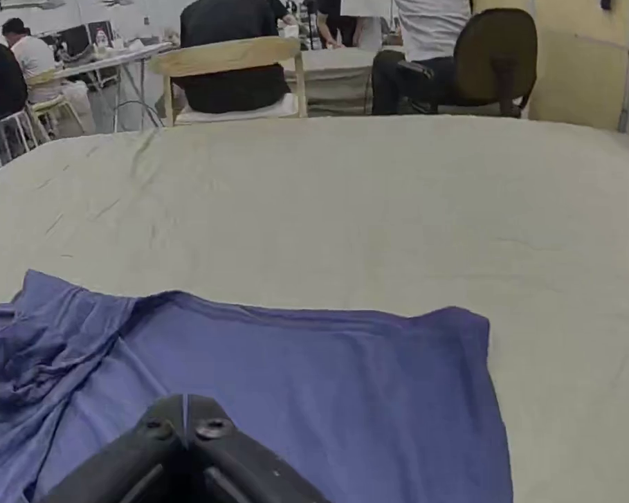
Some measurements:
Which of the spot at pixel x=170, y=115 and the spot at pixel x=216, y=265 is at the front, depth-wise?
The spot at pixel x=216, y=265
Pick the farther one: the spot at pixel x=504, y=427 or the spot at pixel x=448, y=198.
The spot at pixel x=448, y=198
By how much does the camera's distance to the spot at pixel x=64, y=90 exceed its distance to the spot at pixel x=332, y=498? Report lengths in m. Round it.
2.60 meters
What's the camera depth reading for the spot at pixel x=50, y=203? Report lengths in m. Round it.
0.67 meters
